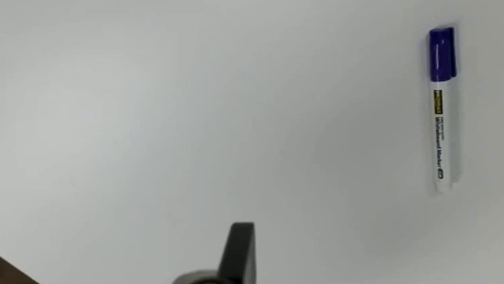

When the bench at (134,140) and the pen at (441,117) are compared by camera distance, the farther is the bench.
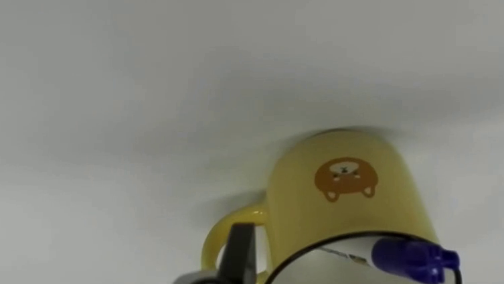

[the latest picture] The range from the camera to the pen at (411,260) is 18cm.
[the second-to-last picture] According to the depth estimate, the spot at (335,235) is 44cm from the camera.
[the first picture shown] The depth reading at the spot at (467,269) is 43cm.
